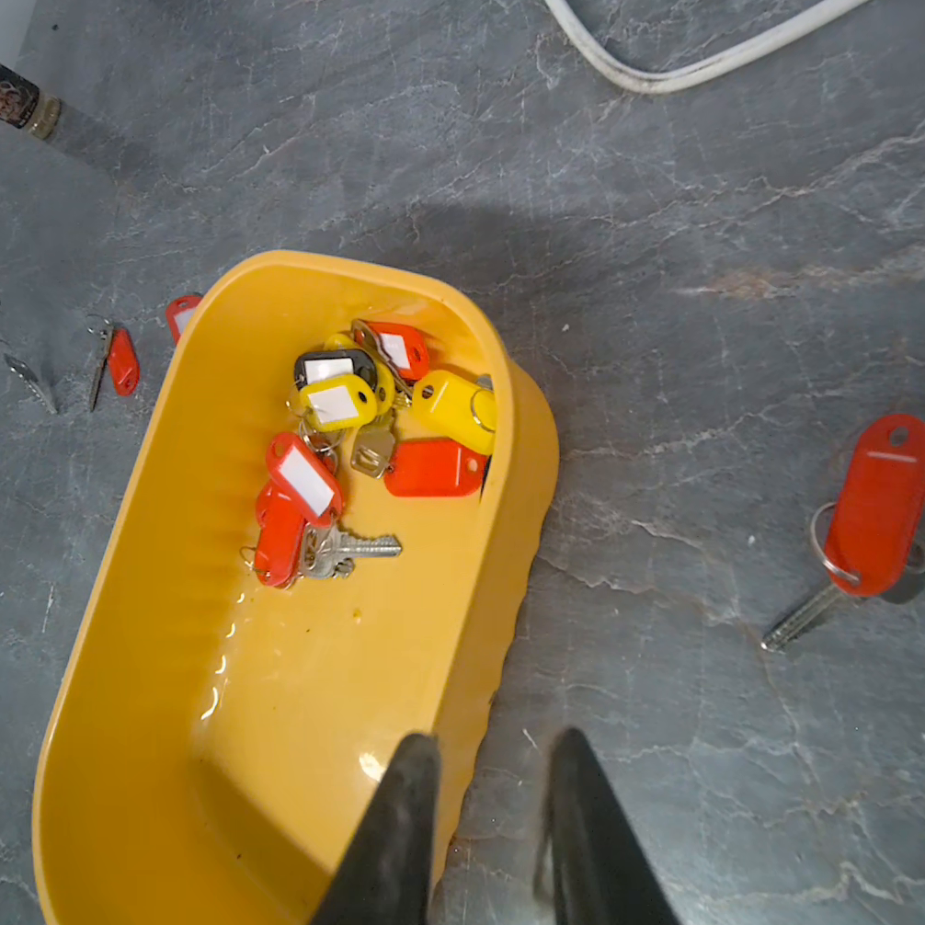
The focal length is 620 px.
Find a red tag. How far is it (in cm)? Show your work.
Position in the image: (880, 505)
Edges: (854, 594), (906, 415)
Apparent size = √((906 - 854)² + (594 - 415)²) = 186 px
Real size ≈ 4.9 cm
Depth = focal length × real size / apparent size = 620 × 4.9 / 186 = 16.3 cm
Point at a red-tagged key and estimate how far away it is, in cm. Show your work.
Position in the image: (303, 478)
Edges: (271, 442), (338, 516)
Apparent size = √((338 - 271)² + (516 - 442)²) = 100 px
Real size ≈ 4.7 cm
Depth = focal length × real size / apparent size = 620 × 4.7 / 100 = 29.1 cm
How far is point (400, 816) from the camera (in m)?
0.074
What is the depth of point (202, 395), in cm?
26.1
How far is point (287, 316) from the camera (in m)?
0.266
